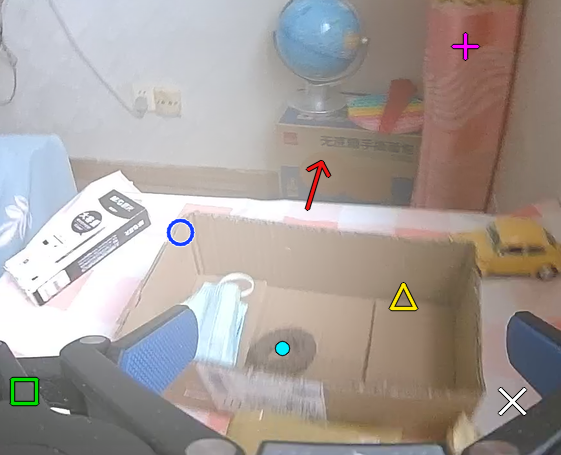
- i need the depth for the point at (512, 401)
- 11.7 inches.
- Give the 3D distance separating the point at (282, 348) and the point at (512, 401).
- 6.8 inches.
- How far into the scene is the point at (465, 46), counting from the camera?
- 27.5 inches.
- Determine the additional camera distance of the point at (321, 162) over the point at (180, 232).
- 28.4 inches.
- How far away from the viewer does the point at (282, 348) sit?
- 14.0 inches.
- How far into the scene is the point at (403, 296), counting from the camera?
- 14.8 inches.
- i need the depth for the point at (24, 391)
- 2.8 inches.
